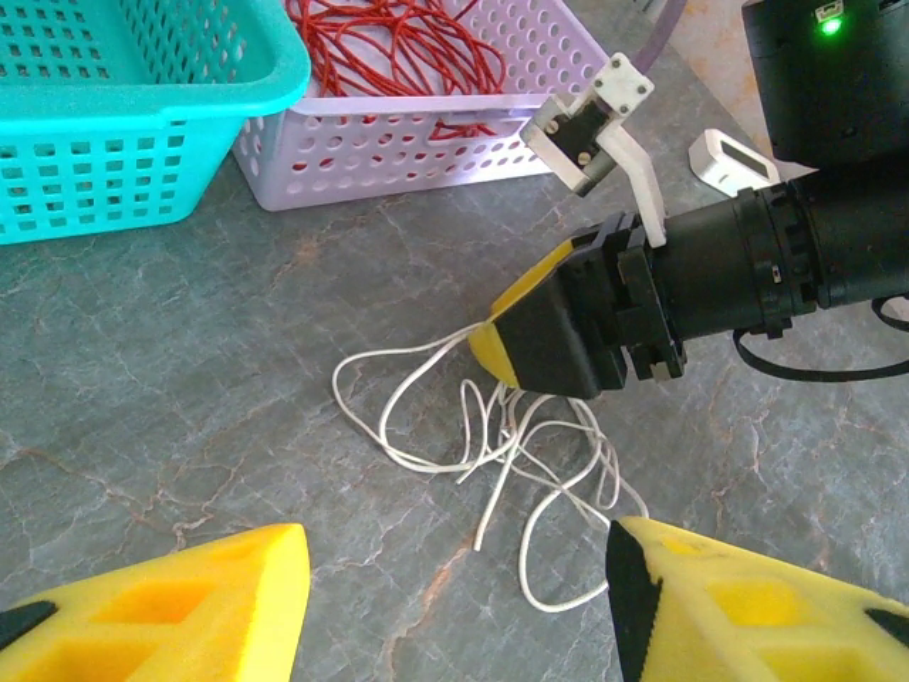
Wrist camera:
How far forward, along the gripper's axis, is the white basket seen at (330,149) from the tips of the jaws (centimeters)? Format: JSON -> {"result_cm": 22}
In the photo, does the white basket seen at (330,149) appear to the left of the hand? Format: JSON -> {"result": true}
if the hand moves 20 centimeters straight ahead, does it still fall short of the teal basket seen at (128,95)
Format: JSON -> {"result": false}
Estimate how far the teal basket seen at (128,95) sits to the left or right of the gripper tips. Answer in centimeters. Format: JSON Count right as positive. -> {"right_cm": -10}
